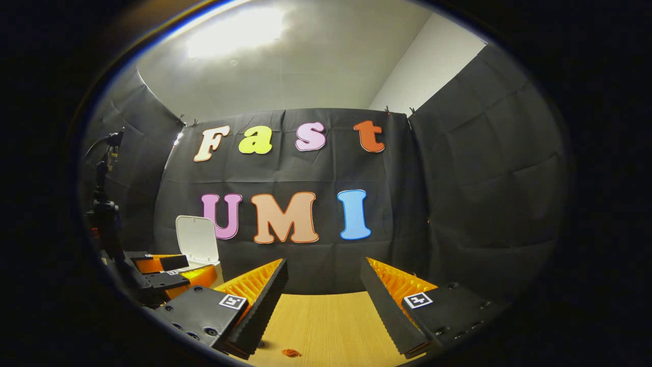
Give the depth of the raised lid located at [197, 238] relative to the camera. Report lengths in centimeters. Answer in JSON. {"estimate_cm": 51.3}
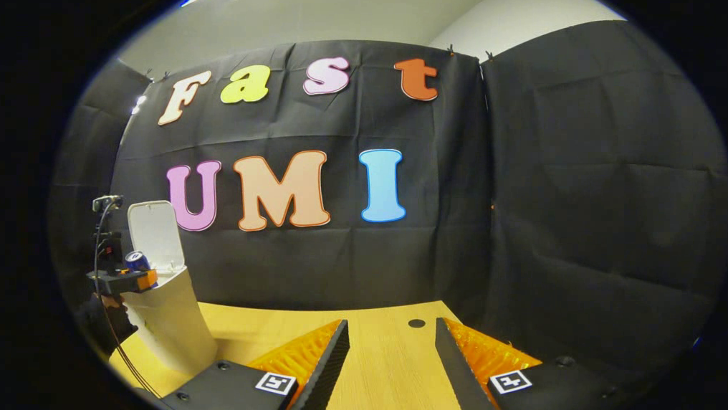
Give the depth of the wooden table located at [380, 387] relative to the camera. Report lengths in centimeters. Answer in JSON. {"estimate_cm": 39.6}
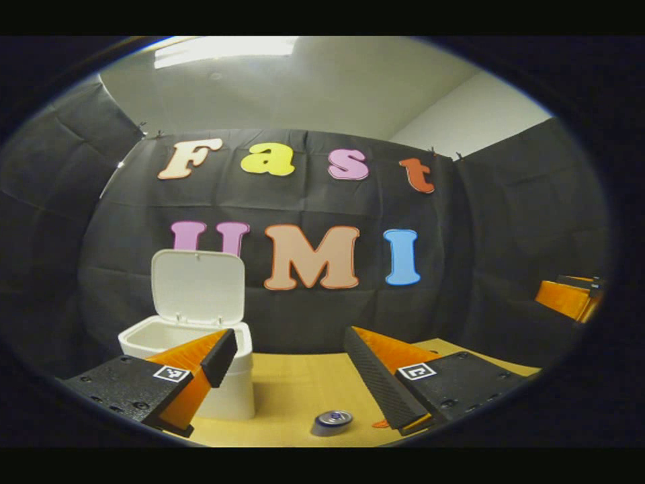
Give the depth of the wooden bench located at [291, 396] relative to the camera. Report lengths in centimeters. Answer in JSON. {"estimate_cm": 41.5}
